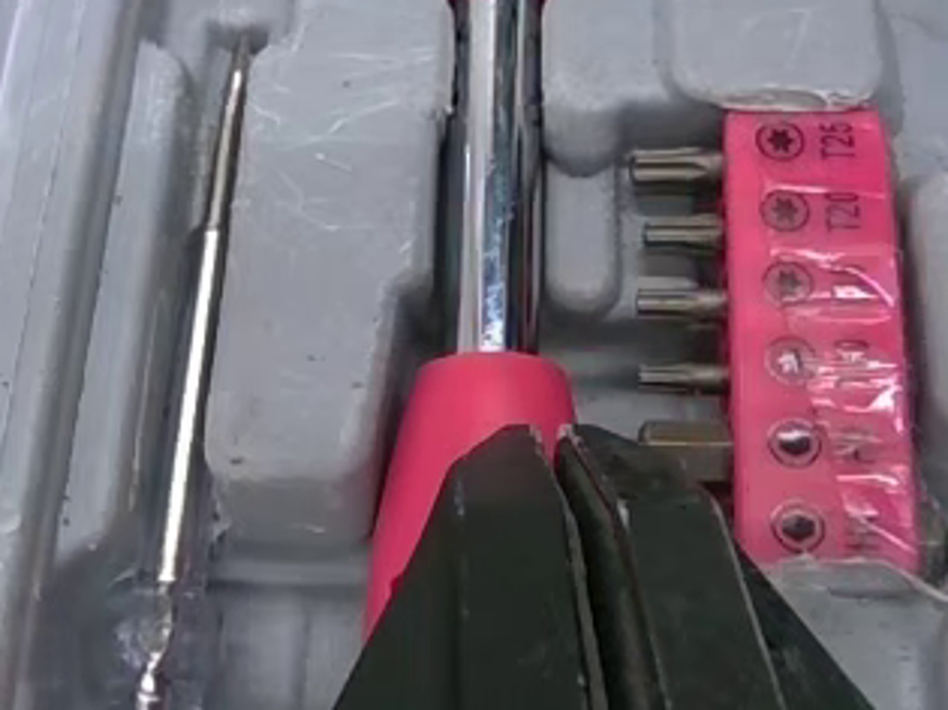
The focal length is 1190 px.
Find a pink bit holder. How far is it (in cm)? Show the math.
Location: (805, 350)
Edge pixels: (726, 342), (906, 335)
Span in pixels = sqrt((906 - 726)^2 + (342 - 335)^2) = 180 px
True span ≈ 1.7 cm
Distance = focal length * true span / span in pixels = 1190 * 1.7 / 180 = 11.2 cm
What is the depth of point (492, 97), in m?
0.122
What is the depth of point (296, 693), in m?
0.110
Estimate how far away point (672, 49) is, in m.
0.120
